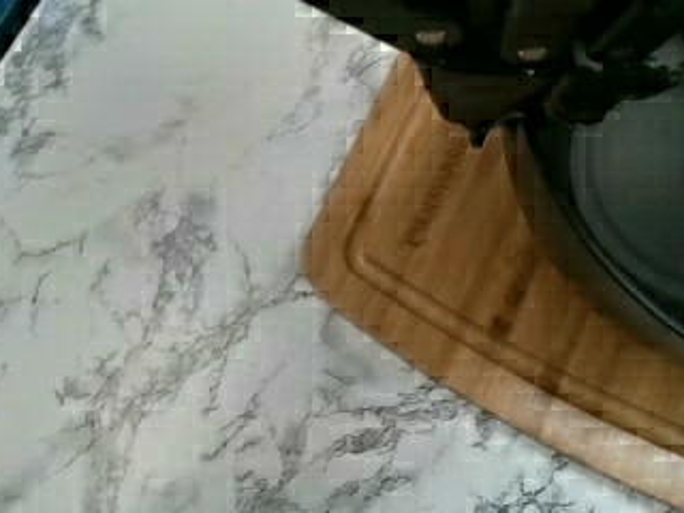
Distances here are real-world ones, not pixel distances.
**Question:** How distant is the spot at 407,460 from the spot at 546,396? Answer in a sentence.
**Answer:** I'd say 5.7 cm.

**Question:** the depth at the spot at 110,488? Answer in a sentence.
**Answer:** It's about 26.6 cm away.

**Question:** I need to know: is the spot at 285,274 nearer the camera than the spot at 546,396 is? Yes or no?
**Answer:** No.

